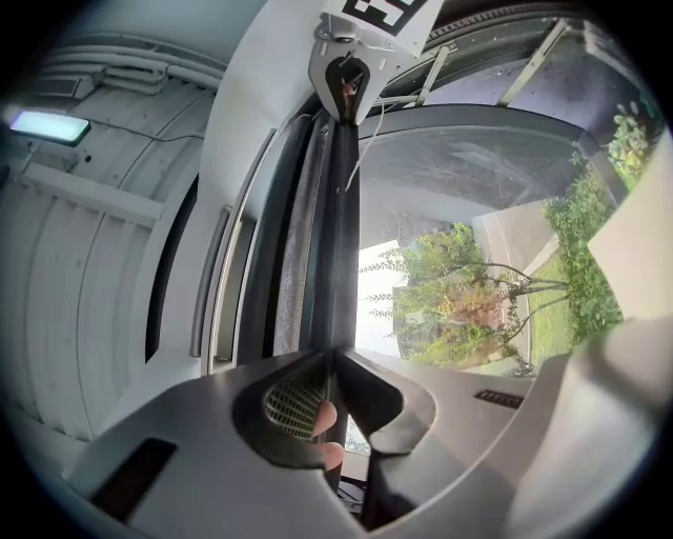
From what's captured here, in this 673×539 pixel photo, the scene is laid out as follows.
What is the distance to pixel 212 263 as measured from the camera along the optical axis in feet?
2.052

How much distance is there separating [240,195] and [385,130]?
0.371m

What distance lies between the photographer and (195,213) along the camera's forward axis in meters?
0.618

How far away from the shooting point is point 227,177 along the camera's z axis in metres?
0.531

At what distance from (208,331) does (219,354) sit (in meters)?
0.568

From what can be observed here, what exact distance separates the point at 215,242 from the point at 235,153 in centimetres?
42.0

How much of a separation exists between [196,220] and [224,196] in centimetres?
18.8

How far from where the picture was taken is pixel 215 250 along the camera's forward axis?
642 mm

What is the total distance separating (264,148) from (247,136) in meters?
0.154

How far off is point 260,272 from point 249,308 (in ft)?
0.144

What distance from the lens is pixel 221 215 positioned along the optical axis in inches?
27.12

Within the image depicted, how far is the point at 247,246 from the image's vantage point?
2.658ft

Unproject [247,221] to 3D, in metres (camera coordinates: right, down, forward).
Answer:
(-0.488, -0.275, 0.811)

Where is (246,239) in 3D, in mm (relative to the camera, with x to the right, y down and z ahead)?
(-485, -171, 808)

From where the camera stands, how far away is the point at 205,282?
0.596 meters

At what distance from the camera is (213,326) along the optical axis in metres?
0.223

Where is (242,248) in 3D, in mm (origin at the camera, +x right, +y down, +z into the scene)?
(-499, -116, 790)

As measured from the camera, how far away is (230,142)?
15.09 inches
